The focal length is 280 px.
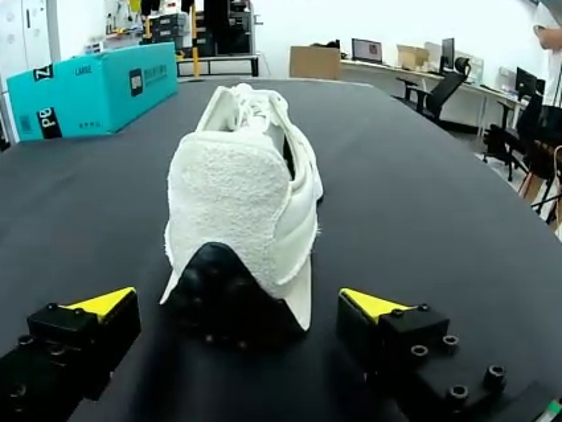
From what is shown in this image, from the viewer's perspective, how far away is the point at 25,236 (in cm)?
19.0

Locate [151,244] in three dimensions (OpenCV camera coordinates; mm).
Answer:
(-105, 29, 211)

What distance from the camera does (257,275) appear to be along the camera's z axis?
0.333 feet

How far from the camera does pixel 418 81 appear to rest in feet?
8.464

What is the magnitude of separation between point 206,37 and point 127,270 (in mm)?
2765

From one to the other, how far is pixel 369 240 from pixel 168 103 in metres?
0.583

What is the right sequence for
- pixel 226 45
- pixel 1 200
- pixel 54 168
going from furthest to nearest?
1. pixel 226 45
2. pixel 54 168
3. pixel 1 200

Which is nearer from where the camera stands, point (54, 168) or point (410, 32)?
point (54, 168)

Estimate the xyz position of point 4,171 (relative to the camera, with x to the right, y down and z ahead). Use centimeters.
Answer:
(-46.5, -5.7, 29.6)

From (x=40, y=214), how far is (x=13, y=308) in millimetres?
135

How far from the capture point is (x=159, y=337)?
0.144m

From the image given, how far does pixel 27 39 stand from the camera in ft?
5.211

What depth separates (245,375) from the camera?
0.437 feet

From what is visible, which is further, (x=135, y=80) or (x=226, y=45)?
(x=226, y=45)

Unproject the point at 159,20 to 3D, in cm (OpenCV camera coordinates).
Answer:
(-118.7, -195.1, 216.8)

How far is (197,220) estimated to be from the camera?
9.3 centimetres

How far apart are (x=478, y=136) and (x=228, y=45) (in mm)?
3545

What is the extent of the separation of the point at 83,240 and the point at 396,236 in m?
0.280

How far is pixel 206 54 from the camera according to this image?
2.388 metres

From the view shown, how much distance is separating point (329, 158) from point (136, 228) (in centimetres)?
25.7

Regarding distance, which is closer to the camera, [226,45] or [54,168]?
[54,168]

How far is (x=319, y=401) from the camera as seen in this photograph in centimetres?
12.2

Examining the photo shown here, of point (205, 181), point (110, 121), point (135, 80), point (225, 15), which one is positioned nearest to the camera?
point (205, 181)
